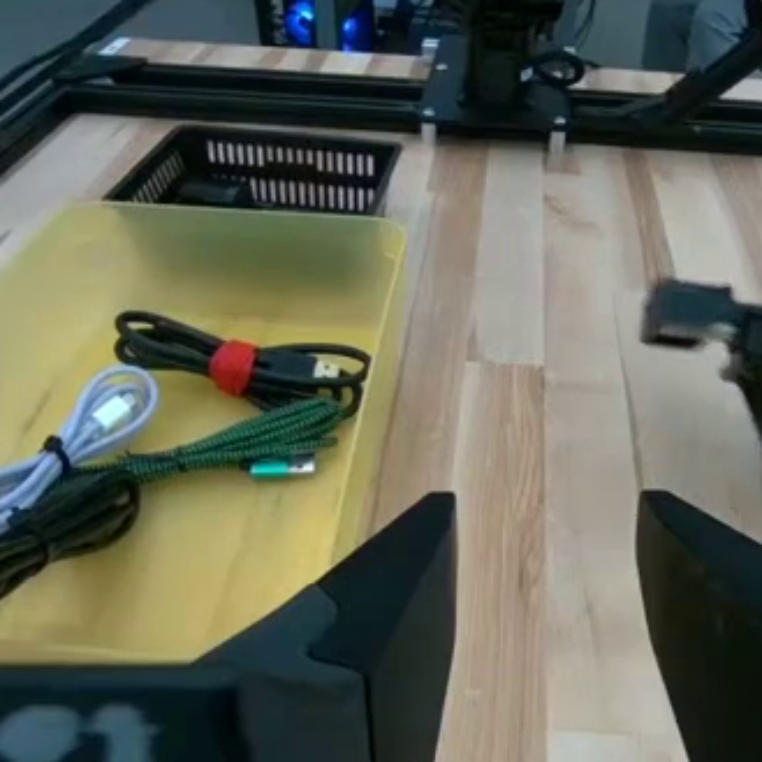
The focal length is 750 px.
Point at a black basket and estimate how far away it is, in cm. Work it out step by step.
Pixel: (216, 167)
Edge pixels: (139, 163), (386, 176)
Size in the image = sqrt((386 - 139)^2 + (176 - 163)^2) = 247 px
Actual size: about 15.0 cm
Distance = focal length * actual size / size in the image = 750 * 15.0 / 247 = 45.5 cm
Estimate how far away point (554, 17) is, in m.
0.584
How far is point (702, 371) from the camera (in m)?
0.421
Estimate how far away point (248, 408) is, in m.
0.380
